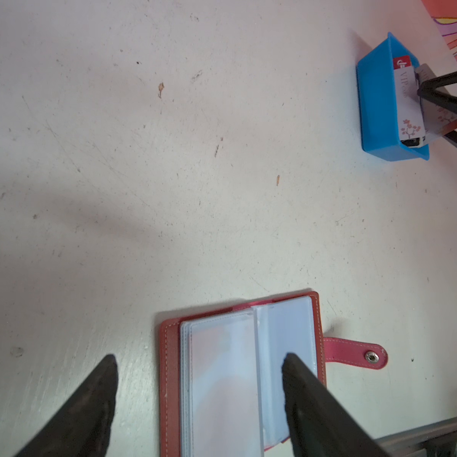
Question: How far forward along the gripper's pointing direction does the small blue tray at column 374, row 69 sit relative to the gripper's fingertips in inches?
Answer: About 11.4 inches, forward only.

Question: vertical offset, wrist-cam image, gripper line to the small blue tray
(Unit: inches)
Answer: I'd say 4.2 inches up.

Question: Please report the left/right offset of the small blue tray from the gripper. (Unit: inches)
Answer: It comes to 8.4 inches to the right.

